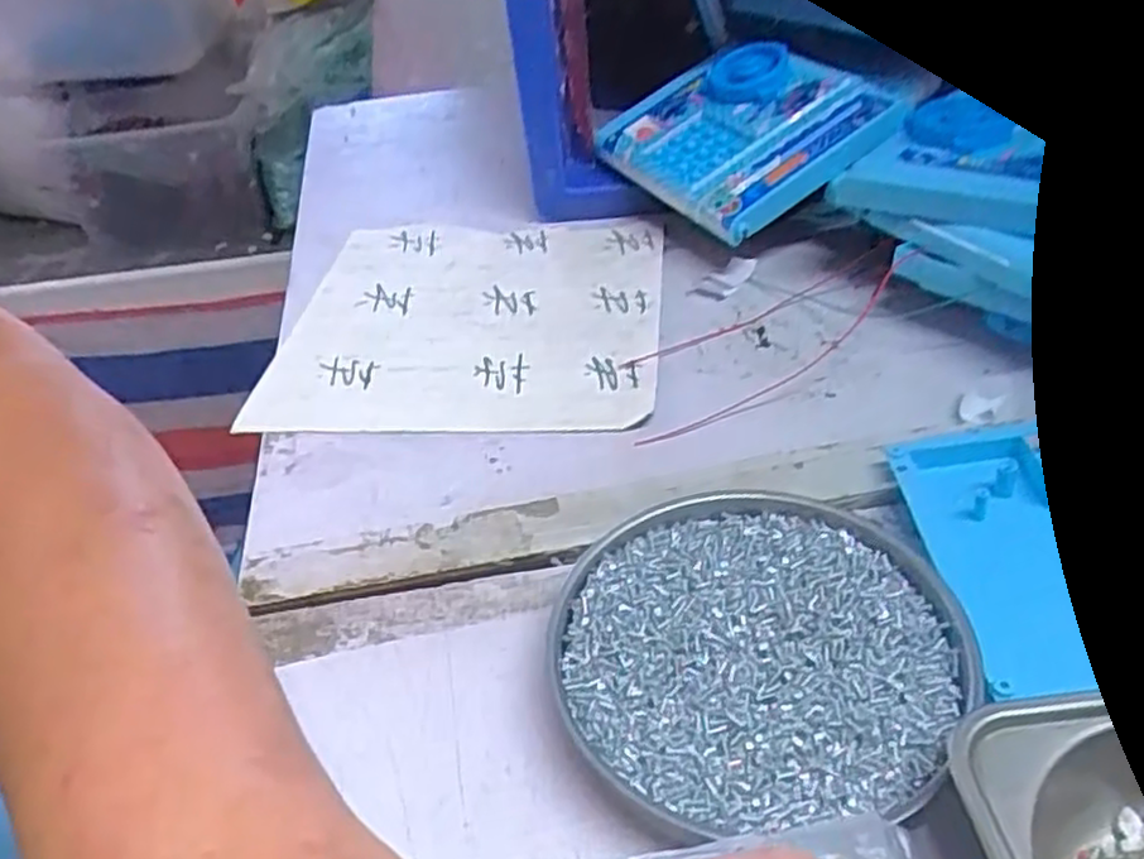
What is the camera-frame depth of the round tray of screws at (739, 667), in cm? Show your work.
Edge pixels: (547, 667), (982, 667)
Real size parallel to the image plane ≈ 14.9 cm
Size in pixels = 982 − 547 = 435 px
Focal length ≈ 890 px
Distance = focal length × real size ÷ size in pixels = 890 × 14.9 ÷ 435 = 30.5 cm
